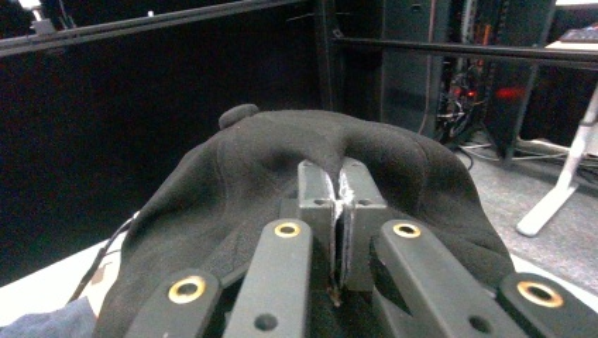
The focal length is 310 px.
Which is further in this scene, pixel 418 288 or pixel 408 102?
pixel 408 102

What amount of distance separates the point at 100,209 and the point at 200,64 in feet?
2.222

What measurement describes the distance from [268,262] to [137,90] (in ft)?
3.984

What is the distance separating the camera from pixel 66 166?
104.2 cm

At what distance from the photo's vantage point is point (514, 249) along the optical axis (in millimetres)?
1221

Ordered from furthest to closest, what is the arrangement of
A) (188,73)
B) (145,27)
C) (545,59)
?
(188,73) > (145,27) > (545,59)

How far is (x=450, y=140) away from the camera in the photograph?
1863 millimetres

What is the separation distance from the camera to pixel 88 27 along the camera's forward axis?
0.945 m

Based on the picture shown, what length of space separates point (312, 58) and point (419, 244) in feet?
5.157

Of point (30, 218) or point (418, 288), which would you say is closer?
point (418, 288)

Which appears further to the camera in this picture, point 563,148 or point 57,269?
point 563,148

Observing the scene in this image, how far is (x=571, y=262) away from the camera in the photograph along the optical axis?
3.728ft

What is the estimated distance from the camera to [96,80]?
1.010 metres

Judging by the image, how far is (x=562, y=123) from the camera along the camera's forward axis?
173.6cm

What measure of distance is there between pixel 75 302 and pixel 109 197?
2.673 feet

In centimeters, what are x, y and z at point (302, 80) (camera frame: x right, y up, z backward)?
(2.1, 44.0, -153.9)

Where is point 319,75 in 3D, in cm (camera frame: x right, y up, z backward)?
(10.9, 48.3, -158.6)

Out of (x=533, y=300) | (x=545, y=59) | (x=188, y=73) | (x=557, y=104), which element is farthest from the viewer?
(x=557, y=104)

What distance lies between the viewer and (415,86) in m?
1.560

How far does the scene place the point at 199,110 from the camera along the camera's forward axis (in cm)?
125.7

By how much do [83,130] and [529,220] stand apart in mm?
1780

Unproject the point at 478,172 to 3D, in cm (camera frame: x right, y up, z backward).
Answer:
(100.6, -2.2, -170.0)

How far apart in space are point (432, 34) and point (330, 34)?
45.5cm
